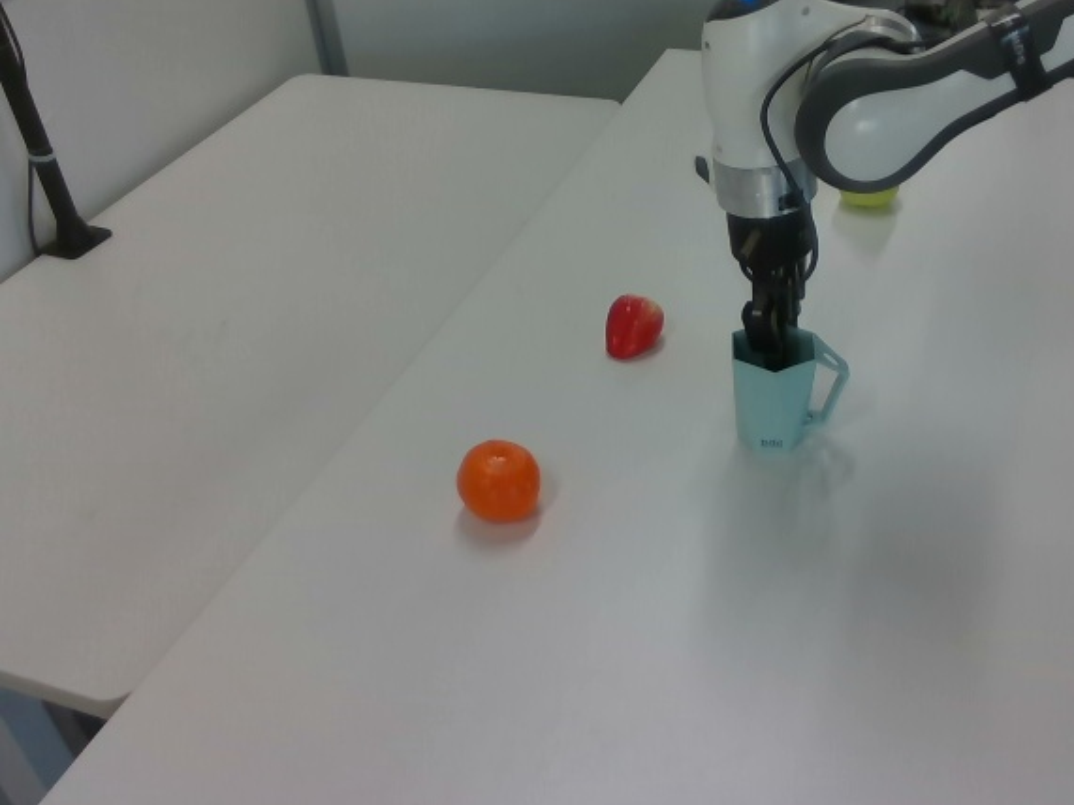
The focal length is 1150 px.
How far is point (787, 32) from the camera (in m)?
0.89
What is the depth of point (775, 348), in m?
1.03
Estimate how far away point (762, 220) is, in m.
1.01
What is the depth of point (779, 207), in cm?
95.9
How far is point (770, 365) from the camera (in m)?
1.07
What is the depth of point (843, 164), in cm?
83.3
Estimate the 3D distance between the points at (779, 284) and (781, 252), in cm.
4.0
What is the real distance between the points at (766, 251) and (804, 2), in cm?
21.1
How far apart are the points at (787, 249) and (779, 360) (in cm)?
12.1
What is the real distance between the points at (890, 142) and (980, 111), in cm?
6.6
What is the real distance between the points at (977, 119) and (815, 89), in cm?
11.6
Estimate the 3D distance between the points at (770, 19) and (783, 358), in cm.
32.6
